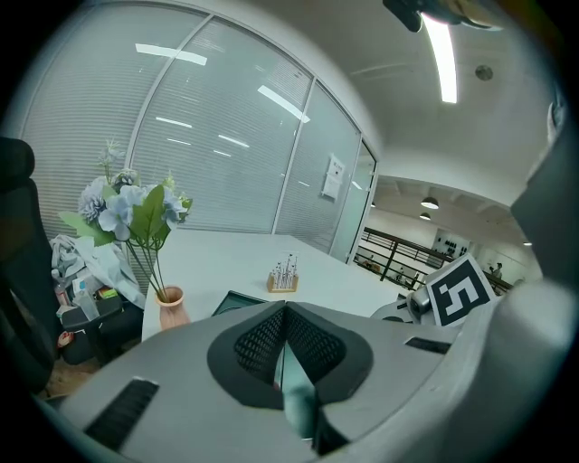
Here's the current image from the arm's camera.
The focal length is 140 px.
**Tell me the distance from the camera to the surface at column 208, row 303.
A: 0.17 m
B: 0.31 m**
B

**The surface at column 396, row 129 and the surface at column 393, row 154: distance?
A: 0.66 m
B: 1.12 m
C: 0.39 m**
A

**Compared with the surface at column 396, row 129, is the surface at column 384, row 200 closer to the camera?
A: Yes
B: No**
B

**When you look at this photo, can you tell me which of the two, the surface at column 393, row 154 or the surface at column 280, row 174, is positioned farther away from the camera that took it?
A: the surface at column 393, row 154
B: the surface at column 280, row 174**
A

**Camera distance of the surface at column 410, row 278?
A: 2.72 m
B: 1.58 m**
A

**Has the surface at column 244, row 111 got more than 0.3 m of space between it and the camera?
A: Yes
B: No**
A

